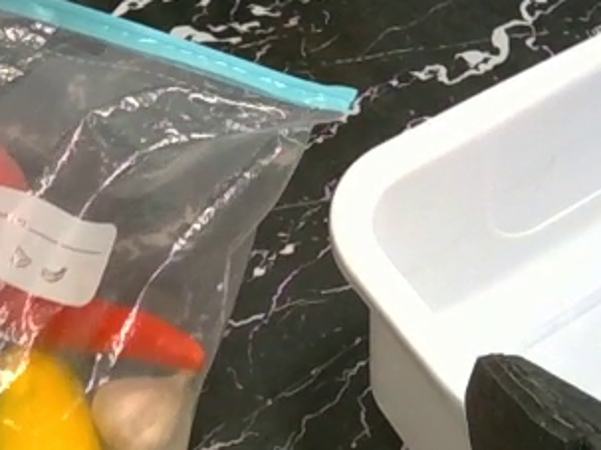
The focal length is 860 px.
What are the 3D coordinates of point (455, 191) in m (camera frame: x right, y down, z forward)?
(0.065, -0.014, 0.371)

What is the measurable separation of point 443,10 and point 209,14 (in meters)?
0.164

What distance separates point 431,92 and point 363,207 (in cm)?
26.0

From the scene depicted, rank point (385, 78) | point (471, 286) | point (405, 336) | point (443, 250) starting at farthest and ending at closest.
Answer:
point (385, 78)
point (471, 286)
point (443, 250)
point (405, 336)

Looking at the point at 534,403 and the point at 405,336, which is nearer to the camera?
the point at 534,403

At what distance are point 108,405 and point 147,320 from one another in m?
0.041

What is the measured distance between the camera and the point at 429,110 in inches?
21.98

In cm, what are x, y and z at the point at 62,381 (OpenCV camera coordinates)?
(-9.8, 6.4, 34.6)

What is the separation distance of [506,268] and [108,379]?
0.219 meters

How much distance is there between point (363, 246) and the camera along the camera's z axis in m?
0.317

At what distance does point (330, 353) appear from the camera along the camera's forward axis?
45.2cm

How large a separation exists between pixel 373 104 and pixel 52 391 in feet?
0.986

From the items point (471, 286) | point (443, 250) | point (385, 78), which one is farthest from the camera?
point (385, 78)

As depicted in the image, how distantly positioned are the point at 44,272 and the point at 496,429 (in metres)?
0.257

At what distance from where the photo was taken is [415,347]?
0.294m

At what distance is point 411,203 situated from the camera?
354 mm

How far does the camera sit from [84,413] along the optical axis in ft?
1.140

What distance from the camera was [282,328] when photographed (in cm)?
46.1

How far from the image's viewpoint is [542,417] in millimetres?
113

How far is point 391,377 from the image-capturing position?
1.248 feet

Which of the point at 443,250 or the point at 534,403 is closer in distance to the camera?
the point at 534,403

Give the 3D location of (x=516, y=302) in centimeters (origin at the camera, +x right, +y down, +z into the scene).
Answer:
(11.6, 4.2, 46.6)
